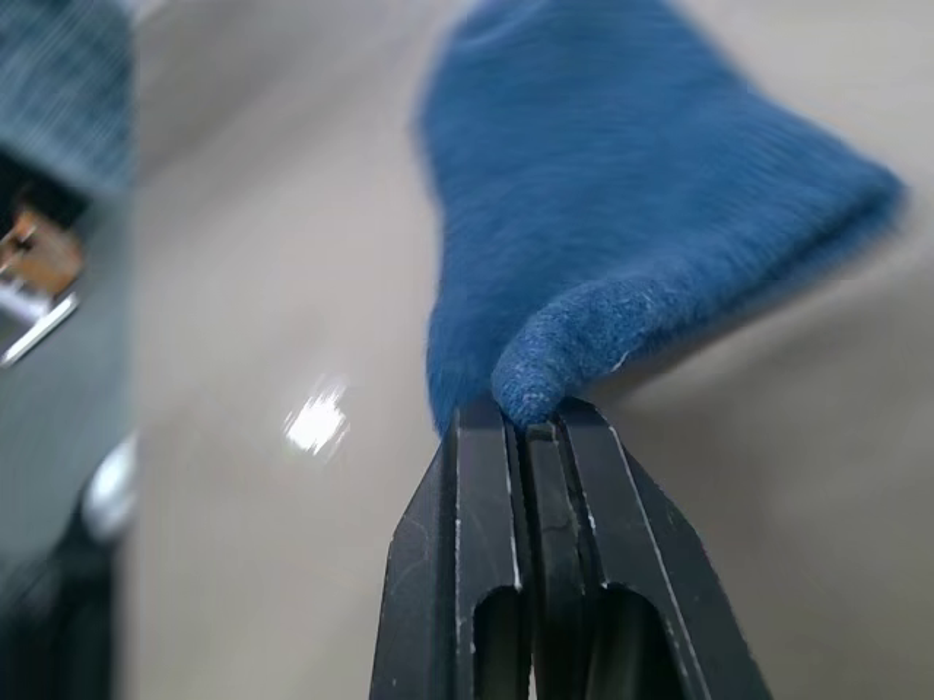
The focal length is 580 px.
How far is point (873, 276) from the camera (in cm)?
10.2
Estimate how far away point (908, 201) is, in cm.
10.5
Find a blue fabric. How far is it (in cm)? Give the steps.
Pixel: (631, 197)
Edge pixels: (445, 215), (895, 204)
Size in the image = √((895 - 445)² + (215 - 204)²) = 450 px
True size ≈ 9.6 cm
Depth = focal length · true size / size in the image = 580 · 9.6 / 450 = 12.4 cm
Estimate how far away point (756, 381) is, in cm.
10.2
